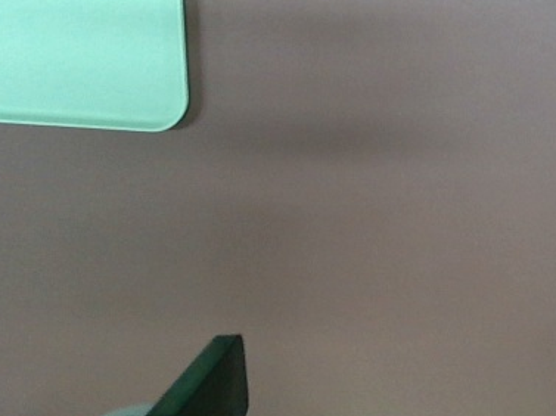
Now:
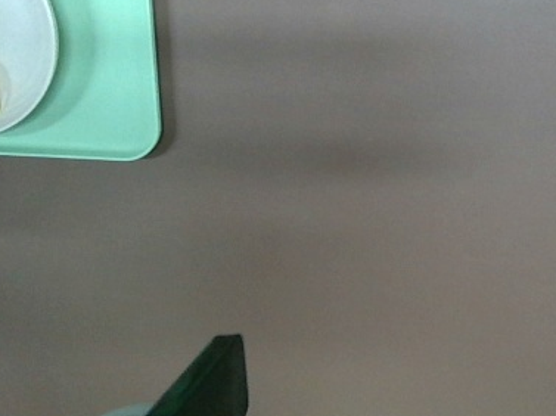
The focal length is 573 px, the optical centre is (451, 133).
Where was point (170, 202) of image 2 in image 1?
[194, 175]
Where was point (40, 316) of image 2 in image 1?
[61, 287]
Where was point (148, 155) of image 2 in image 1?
[173, 127]
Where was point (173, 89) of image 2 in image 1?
[200, 59]
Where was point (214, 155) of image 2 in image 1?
[241, 128]
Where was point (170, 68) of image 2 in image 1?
[197, 38]
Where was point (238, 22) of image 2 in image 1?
out of view
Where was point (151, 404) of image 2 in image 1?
on the gripper
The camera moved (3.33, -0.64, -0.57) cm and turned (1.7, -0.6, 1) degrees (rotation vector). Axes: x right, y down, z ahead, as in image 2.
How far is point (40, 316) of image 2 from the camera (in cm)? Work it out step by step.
In image 1: (61, 287)
Lens distortion: too large to triangulate
Depth ≈ 57.9 cm
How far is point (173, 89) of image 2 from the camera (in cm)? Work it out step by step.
In image 1: (200, 59)
Lens distortion: small
Without the rotation = (200, 59) rotated by (-1.7, 0.6, -1) degrees = (207, 81)
Disparity in x = 207 - 173 = 34 px
Pixels from centre = 207 - 451 = -244 px
Depth = (focal length * move right - pixels from centre * move ahead) / disparity = (573 * 3.33 - (-244) * (-0.57)) / 34 = (1908.09 - 139.08) / 34 = 1769.01 / 34 = 52.0 cm
